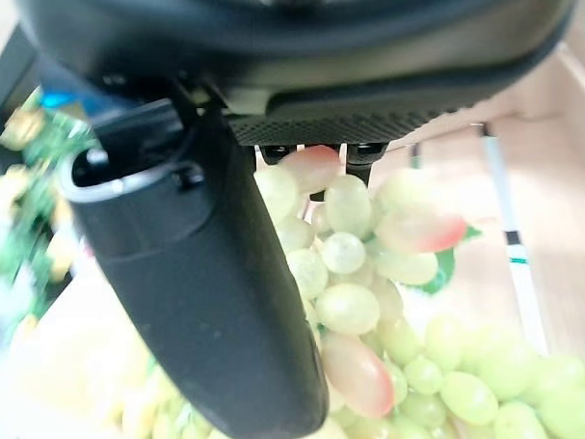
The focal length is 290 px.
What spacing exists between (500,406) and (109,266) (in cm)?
16.8

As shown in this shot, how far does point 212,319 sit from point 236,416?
4.7 centimetres

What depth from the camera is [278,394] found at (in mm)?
95

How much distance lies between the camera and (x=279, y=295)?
7.9cm

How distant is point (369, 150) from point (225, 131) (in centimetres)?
6.5

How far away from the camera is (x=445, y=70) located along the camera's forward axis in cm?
5.5

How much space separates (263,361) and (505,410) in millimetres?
122

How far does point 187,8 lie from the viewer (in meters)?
0.05

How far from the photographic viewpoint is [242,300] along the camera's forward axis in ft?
0.23

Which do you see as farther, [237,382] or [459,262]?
[459,262]

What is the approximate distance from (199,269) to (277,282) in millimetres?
23

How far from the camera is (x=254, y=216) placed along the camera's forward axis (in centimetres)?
6.8

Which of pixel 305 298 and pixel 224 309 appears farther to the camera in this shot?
pixel 305 298

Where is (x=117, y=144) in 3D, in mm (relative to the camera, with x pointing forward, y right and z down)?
(53, -32, -14)

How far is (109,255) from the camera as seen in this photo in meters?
0.06

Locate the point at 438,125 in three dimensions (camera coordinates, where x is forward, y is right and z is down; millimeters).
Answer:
(322, 158, -102)

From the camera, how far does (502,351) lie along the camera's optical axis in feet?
0.44

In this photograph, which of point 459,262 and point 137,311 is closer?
point 137,311

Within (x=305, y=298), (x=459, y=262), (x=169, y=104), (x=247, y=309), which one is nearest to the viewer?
(x=169, y=104)

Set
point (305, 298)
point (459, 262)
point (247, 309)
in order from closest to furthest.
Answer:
point (247, 309) < point (305, 298) < point (459, 262)

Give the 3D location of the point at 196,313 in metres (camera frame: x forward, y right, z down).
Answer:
(0.070, -0.023, 0.023)

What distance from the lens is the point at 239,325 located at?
0.07m
